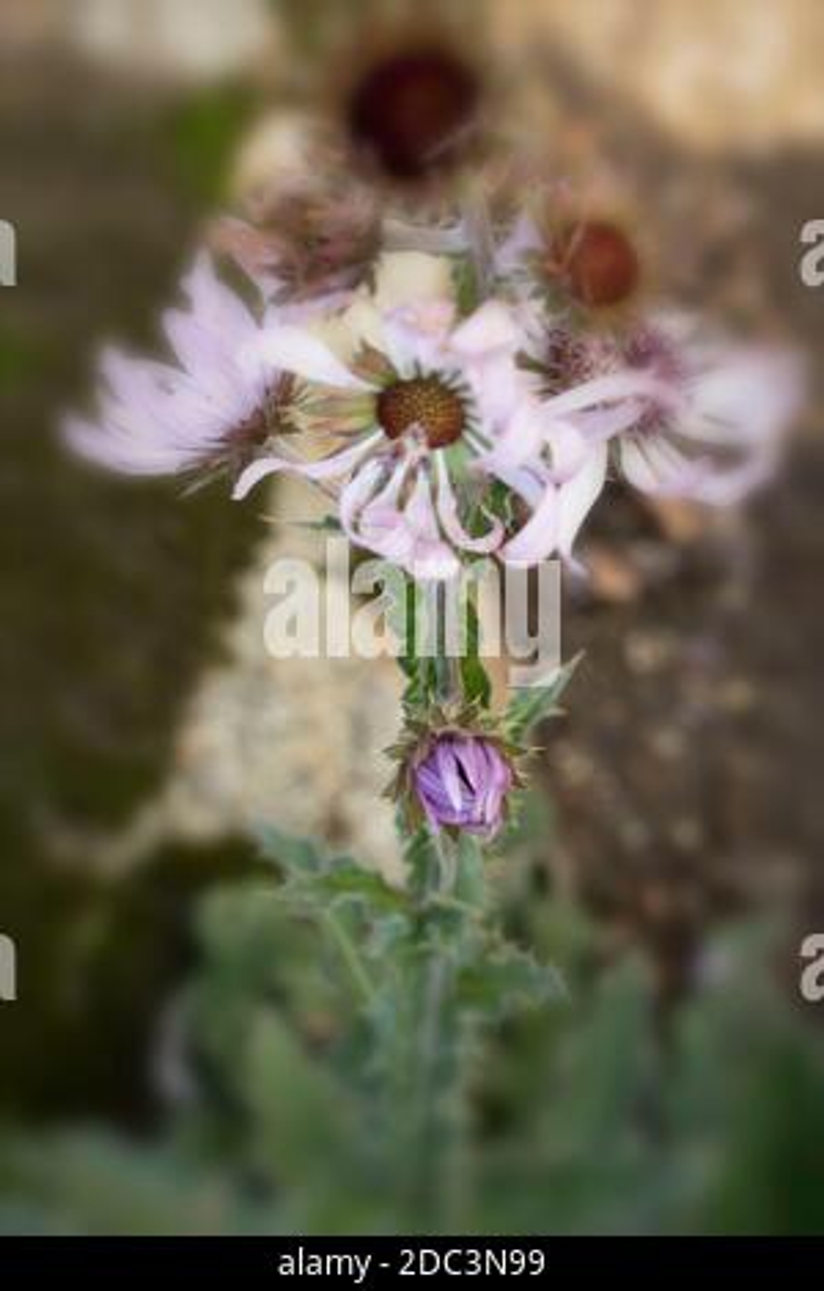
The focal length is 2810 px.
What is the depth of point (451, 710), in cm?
63.0
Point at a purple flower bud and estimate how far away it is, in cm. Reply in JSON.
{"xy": [462, 784], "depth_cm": 61.7}
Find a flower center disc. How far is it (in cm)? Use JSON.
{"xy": [600, 265], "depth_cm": 67.1}
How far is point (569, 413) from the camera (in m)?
0.59
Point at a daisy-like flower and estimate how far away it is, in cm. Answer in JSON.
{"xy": [405, 427], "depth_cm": 59.9}
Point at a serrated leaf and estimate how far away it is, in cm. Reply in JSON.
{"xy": [509, 981], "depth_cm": 74.0}
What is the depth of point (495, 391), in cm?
57.4
